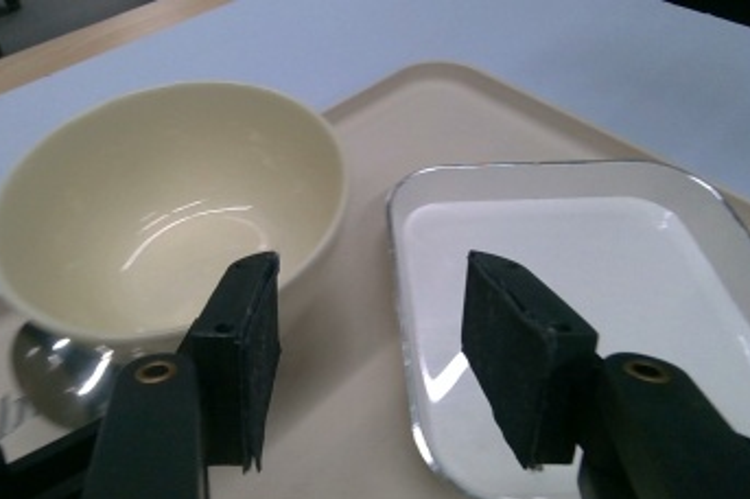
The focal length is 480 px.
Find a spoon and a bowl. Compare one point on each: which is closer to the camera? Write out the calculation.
Spoon: pixel (66, 368), depth ≈ 17.5 cm
Bowl: pixel (186, 180), depth ≈ 22.0 cm
Compare the depths: 17.5 < 22.0
Closer: spoon
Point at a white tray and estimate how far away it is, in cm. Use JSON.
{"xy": [622, 230], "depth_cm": 22.9}
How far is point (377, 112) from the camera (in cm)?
28.9
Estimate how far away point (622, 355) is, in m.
0.07
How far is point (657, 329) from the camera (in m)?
0.20
